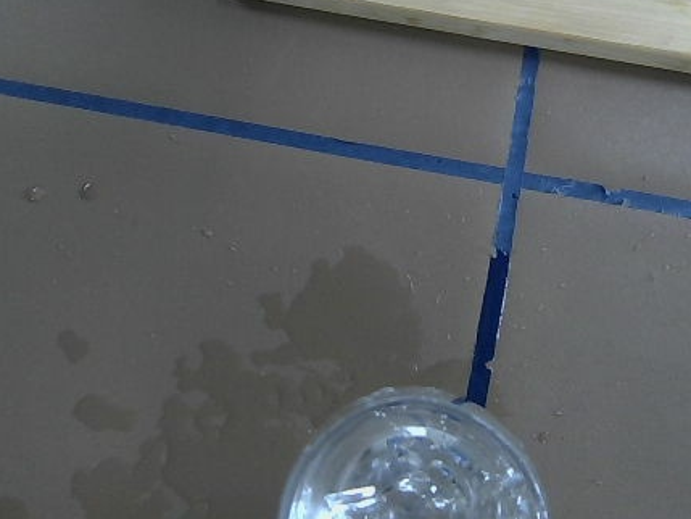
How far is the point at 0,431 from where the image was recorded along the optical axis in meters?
0.395

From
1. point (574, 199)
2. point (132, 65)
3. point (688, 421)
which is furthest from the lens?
point (132, 65)

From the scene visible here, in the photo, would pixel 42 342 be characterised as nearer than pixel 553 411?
No

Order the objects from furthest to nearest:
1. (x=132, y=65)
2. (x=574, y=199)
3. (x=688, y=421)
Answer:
1. (x=132, y=65)
2. (x=574, y=199)
3. (x=688, y=421)

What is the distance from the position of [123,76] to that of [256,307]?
0.166 metres

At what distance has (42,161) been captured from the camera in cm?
43.5

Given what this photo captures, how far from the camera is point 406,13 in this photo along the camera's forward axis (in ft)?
1.398

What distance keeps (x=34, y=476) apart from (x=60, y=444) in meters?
0.019

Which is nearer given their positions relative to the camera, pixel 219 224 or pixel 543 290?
pixel 543 290

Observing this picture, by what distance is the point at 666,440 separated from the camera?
1.188ft

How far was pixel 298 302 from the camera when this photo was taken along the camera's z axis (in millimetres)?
399

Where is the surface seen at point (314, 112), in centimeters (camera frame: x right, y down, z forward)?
(-1.8, -8.5, 42.8)

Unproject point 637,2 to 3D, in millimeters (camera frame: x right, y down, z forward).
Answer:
(167, -147, 411)

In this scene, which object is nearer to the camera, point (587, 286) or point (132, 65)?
point (587, 286)

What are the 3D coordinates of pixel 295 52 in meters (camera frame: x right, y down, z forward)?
(-0.030, -0.124, 0.440)

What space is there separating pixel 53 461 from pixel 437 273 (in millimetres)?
216

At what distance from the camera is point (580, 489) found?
36.0cm

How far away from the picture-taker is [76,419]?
0.393m

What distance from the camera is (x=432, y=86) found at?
42.5 cm

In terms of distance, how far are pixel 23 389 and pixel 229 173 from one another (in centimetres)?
15.5

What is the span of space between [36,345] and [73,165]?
0.103 metres

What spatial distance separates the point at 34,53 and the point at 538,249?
0.322 m

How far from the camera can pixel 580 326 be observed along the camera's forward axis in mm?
381
